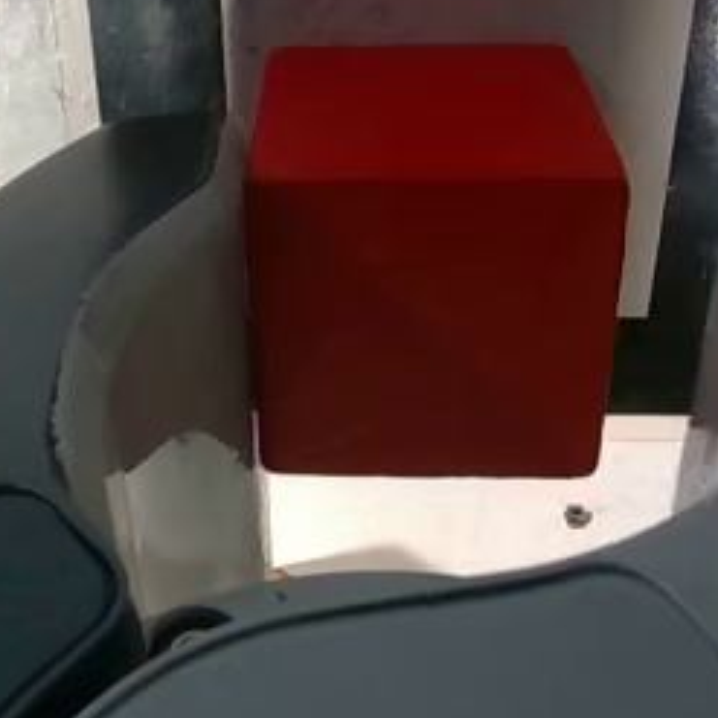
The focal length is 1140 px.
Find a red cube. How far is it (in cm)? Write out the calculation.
Position in the image: (431, 263)
Opposite edges: (248, 261), (620, 261)
Span in the image = 620 - 248 = 372 px
Actual span ≈ 3.7 cm
Distance from the camera = focal length × actual span / span in the image = 1140 × 3.7 / 372 = 11.3 cm
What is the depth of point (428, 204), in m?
0.113
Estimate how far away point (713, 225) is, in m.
0.161
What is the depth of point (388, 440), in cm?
12.1
